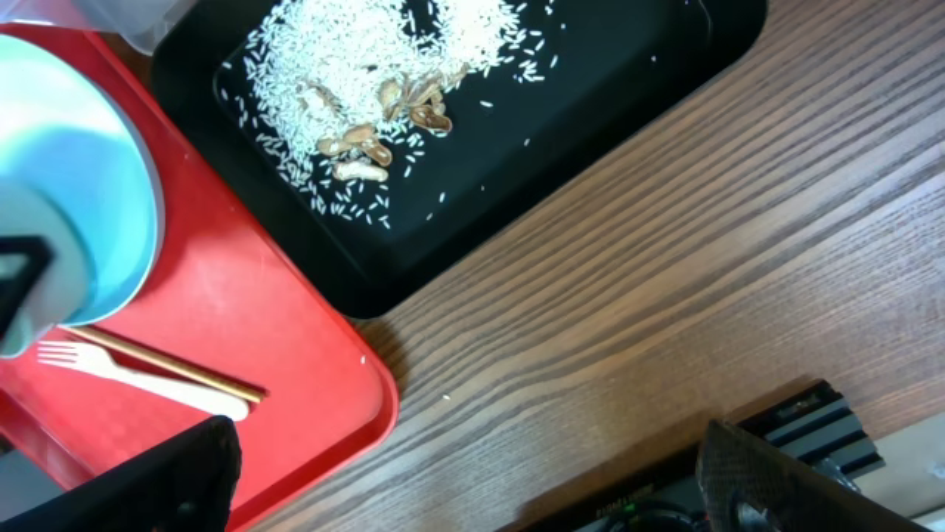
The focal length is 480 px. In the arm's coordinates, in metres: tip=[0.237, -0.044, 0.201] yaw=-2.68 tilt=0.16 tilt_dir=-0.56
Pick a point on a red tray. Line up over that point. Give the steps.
Red tray: pixel (228, 311)
Spot straight below the gripper: (496, 239)
Error right in the picture ~ -0.190 m
Error up in the picture ~ -0.067 m
Picture right, in the arm's axes = (cos(yaw), sin(yaw)) = (cos(-2.68), sin(-2.68)) = (-0.895, -0.445)
Picture up, in the arm's axes = (-sin(yaw), cos(yaw)) = (0.445, -0.895)
Move = error right * picture right + error up * picture up = -0.190 * (-0.895, -0.445) + (-0.067) * (0.445, -0.895) = (0.140, 0.145) m
New position = tip + move = (0.237, -0.044) + (0.140, 0.145) = (0.377, 0.101) m
Length of the move = sqrt(0.140**2 + 0.145**2) = 0.202 m
Lined up before the move (within 0.02 m)? 0.202 >= 0.02, so no
